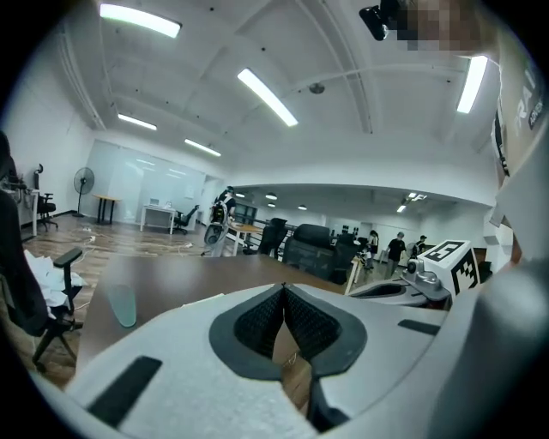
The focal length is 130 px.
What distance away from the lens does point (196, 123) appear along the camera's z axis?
3.164 metres

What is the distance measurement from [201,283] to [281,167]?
3.520m

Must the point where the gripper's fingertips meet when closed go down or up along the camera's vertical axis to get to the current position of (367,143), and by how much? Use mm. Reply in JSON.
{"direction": "up", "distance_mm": 1658}

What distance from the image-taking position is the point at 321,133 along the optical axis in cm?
284.8

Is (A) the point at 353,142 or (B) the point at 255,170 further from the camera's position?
(B) the point at 255,170

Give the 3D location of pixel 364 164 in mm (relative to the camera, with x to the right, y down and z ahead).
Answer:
(1714, -1122, 2230)

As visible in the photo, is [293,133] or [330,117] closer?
[330,117]

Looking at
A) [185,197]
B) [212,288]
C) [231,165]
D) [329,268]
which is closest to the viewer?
[212,288]

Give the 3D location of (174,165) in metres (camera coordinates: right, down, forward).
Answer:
(-3.729, -1.956, 3.700)

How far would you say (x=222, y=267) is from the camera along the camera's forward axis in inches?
30.00

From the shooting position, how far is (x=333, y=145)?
2.654m

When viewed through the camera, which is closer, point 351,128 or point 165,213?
point 351,128

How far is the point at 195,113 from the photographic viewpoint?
2915 mm

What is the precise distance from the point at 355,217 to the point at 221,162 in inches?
224.83

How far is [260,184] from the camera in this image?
4035 millimetres

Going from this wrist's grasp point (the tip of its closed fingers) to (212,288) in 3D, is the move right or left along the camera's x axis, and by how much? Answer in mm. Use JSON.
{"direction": "left", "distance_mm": 317}

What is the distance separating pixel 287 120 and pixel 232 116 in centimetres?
226.9

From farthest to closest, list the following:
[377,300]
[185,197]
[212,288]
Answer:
1. [185,197]
2. [212,288]
3. [377,300]

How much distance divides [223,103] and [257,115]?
0.976m

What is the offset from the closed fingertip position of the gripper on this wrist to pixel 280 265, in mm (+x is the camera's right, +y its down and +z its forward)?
(1, 337, 959)

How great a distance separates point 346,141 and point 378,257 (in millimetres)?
4082

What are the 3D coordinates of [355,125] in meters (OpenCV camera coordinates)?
(1.739, -2.147, 2.318)

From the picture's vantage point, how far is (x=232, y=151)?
4812 mm

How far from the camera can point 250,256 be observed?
3.703ft

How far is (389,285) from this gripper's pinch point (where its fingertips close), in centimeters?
16.9

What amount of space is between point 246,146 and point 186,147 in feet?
7.519

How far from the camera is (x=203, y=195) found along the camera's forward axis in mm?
5260
